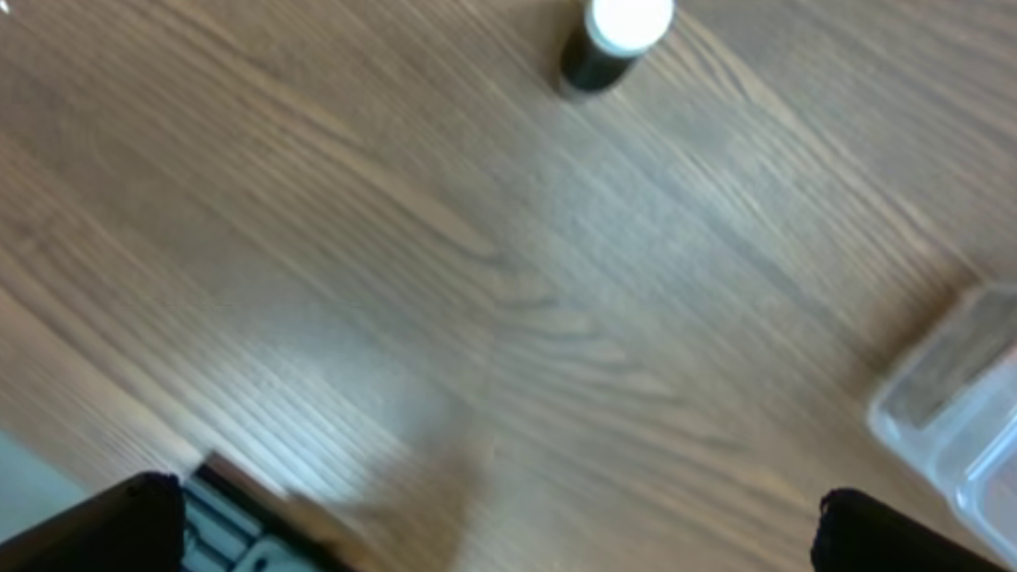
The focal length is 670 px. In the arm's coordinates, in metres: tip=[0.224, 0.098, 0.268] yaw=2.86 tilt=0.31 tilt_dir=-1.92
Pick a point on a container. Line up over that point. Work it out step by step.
Container: pixel (1009, 409)
Spot straight below the gripper: (484, 266)
Gap right in the picture: about 0.228 m
Gap up in the picture: about -0.048 m
Picture right, in the arm's axes = (cos(yaw), sin(yaw)) = (cos(2.86), sin(2.86)) = (-0.961, 0.278)
Picture up, in the arm's axes = (-sin(yaw), cos(yaw)) = (-0.278, -0.961)
Move = gap right * picture right + gap up * picture up = 0.228 * (-0.961, 0.278) + (-0.048) * (-0.278, -0.961) = (-0.206, 0.110) m
New position = tip + move = (0.224, 0.098) + (-0.206, 0.110) = (0.018, 0.208) m
Distance to move = sqrt((-0.206)^2 + 0.110^2) = 0.234 m
Lined up before the move (within 0.02 m)? 0.234 >= 0.02, so no
